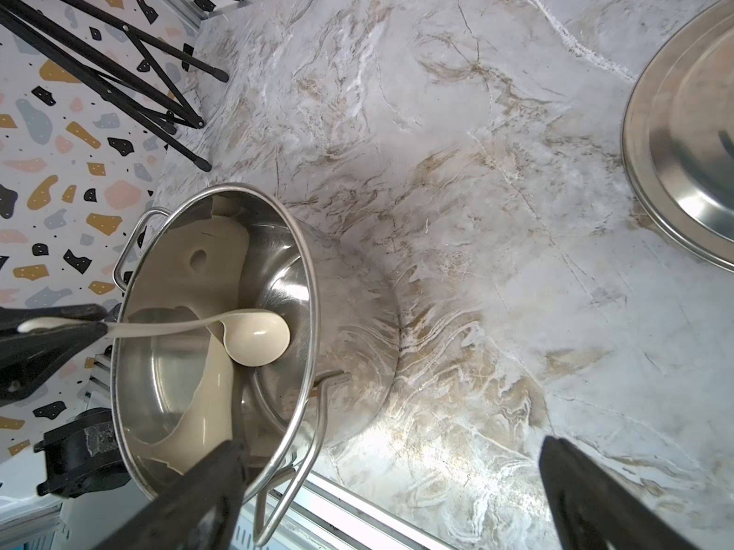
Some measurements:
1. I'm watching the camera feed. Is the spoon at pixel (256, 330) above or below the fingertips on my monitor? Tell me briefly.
In the image, the spoon at pixel (256, 330) is above the fingertips.
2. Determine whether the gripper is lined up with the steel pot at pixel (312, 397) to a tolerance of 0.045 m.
Nope.
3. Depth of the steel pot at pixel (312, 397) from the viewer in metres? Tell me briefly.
Roughly 0.219 m from the viewpoint.
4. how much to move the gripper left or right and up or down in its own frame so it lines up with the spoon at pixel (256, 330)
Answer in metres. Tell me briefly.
Shift 0.176 m left and 0.138 m down.
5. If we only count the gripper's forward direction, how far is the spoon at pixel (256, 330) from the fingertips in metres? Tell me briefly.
Around 0.253 m forward.
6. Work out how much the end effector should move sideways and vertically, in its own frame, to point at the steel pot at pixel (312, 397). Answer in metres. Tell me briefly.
Shift 0.061 m left and 0.081 m down.
